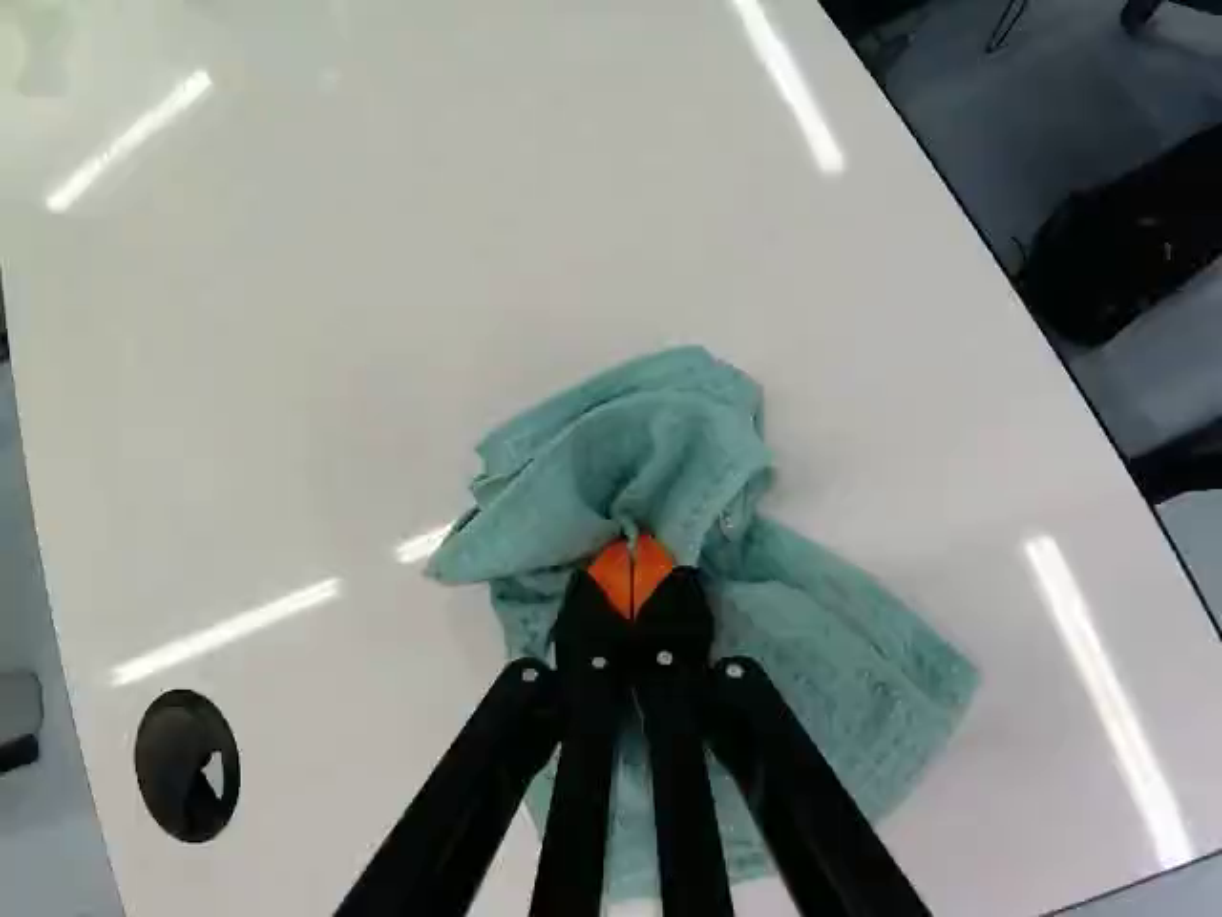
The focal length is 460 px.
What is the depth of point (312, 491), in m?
0.251
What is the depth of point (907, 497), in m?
0.192
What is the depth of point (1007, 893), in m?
0.170
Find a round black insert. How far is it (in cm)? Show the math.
Pixel: (188, 774)
Edges: (187, 690), (187, 841)
Size in pixels = 841 - 690 = 151 px
Actual size: about 8.5 cm
Distance from the camera = focal length * actual size / size in pixels = 460 * 8.5 / 151 = 25.9 cm
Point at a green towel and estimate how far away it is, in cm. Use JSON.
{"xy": [652, 447], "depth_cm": 17.2}
